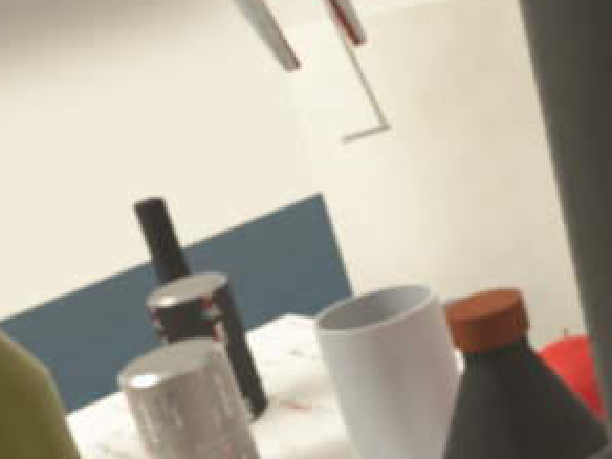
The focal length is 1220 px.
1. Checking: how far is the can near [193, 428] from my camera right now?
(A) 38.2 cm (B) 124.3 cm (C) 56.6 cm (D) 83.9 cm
D
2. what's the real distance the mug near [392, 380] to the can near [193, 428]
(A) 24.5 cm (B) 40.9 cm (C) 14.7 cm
C
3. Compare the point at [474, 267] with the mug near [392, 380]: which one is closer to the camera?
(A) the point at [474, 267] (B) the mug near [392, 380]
B
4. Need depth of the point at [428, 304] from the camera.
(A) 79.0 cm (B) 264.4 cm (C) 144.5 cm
A
